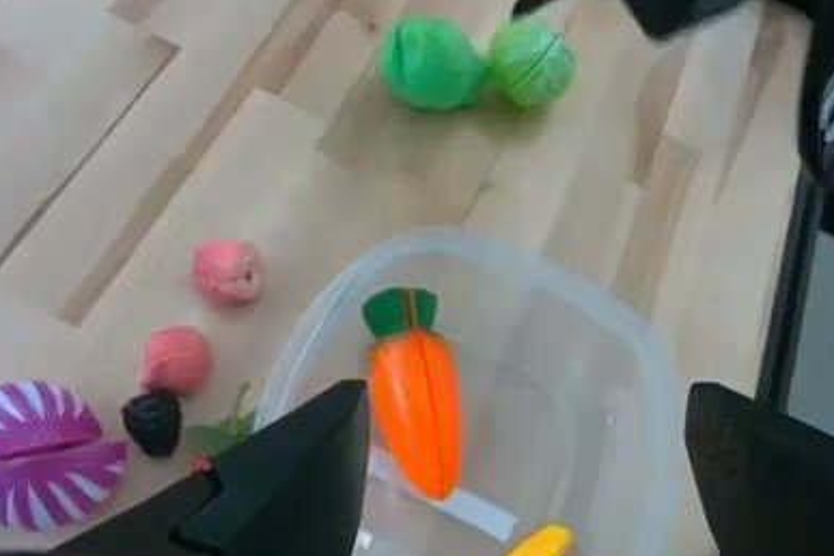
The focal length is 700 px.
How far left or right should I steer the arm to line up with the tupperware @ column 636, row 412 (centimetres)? Something like 7.6 cm right.
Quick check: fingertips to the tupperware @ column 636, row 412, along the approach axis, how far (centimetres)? Around 22.0 cm to go.
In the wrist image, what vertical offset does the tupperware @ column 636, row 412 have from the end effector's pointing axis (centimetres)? Just 12.8 cm down.
